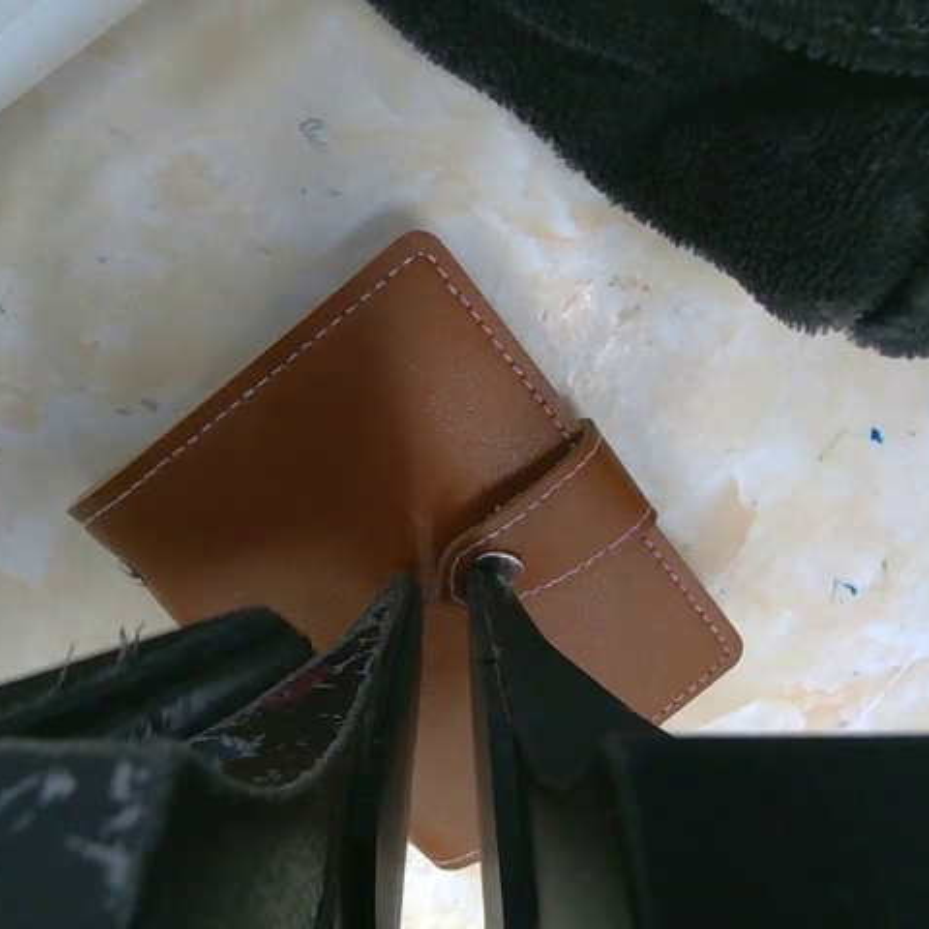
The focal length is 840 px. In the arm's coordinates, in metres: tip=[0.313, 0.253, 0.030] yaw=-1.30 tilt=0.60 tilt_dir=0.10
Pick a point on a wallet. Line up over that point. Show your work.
Wallet: pixel (389, 455)
Where the gripper would land: (445, 585)
Offset right in the image ≈ -0.009 m
Offset up in the image ≈ 0.023 m
Image right, in the arm's axes = (cos(yaw), sin(yaw)) = (cos(-1.30), sin(-1.30)) = (0.267, -0.964)
Image up, in the arm's axes = (-sin(yaw), cos(yaw)) = (0.964, 0.267)
Move = offset right × image right + offset up × image up = -0.009 × (0.267, -0.964) + 0.023 × (0.964, 0.267) = (0.020, 0.015) m
New position = tip + move = (0.313, 0.253) + (0.020, 0.015) = (0.333, 0.268) m
Length of the move = √(0.020² + 0.015²) = 0.025 m
Already lined up (within 0.02 m)? 0.025 ≥ 0.02, so no
